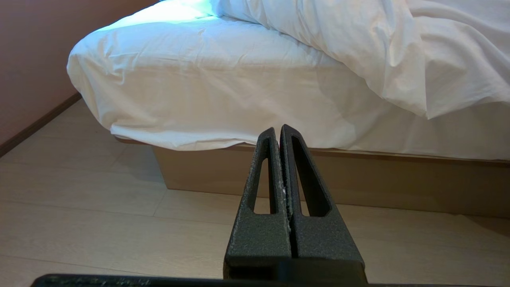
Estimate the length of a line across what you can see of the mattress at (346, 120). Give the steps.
Actual span ≈ 111.1 cm
Opposite edges: (73, 49), (494, 159)
Apparent span = √((494 − 73)² + (159 − 49)²) = 435 px
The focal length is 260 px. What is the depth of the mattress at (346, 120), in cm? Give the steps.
Distance from the camera = focal length × actual span ÷ apparent span = 260 × 111.1 ÷ 435 = 66.4 cm
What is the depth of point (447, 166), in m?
0.749
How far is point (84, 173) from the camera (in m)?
1.100
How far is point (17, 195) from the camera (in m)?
1.020
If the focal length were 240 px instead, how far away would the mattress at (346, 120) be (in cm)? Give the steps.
Distance from the camera = focal length × actual span ÷ apparent span = 240 × 111.1 ÷ 435 = 61.3 cm
